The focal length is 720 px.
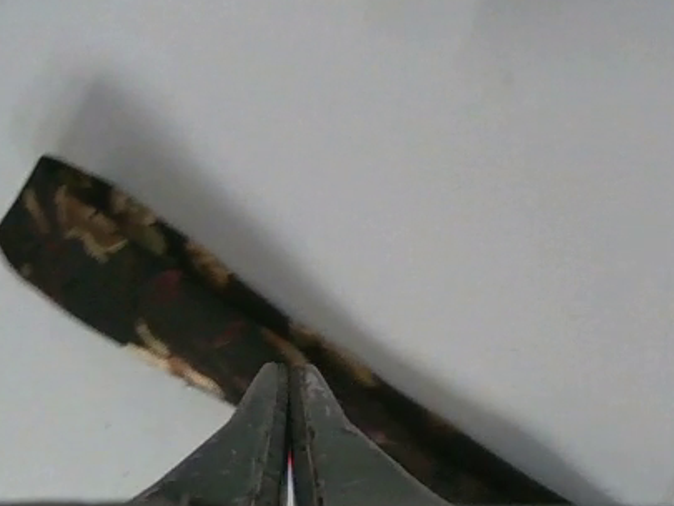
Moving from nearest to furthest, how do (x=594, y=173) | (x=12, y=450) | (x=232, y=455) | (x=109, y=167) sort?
1. (x=232, y=455)
2. (x=594, y=173)
3. (x=109, y=167)
4. (x=12, y=450)

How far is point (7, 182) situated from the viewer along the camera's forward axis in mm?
254

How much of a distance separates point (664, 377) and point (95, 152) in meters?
0.188

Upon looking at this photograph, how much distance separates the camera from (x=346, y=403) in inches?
8.72

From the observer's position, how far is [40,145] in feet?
0.808

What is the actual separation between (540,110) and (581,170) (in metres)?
0.019

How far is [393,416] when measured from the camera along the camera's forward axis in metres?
0.218

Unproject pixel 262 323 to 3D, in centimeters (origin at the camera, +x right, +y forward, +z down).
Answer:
(-2.4, 22.5, 2.3)

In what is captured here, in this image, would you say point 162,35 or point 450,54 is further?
point 162,35

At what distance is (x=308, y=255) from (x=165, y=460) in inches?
3.86

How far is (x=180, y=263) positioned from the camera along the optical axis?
8.88 inches

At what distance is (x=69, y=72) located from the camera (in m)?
0.237

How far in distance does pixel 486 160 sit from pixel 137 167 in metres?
0.113

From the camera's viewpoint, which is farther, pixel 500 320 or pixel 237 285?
pixel 237 285

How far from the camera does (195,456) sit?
93 millimetres

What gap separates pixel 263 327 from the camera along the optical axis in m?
0.225

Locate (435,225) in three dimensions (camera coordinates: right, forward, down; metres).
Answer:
(0.028, 0.210, -0.008)

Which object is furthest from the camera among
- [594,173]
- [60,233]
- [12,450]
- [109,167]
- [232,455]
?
[12,450]

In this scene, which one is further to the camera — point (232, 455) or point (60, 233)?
point (60, 233)

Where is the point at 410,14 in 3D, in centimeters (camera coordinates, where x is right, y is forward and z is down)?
(2.0, 20.1, -6.5)

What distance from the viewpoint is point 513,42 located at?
19.4cm

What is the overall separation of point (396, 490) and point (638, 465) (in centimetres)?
15.0

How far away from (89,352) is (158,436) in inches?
1.59
